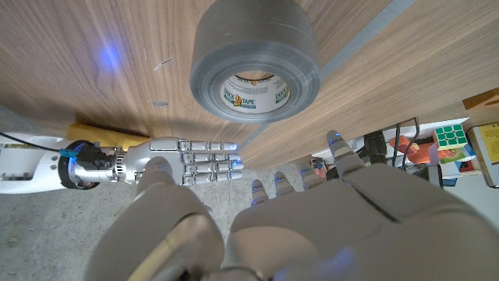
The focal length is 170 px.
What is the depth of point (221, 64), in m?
0.150
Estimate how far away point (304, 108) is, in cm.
21.4
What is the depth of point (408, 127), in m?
0.514
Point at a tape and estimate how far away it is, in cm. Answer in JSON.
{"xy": [255, 36], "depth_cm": 13.2}
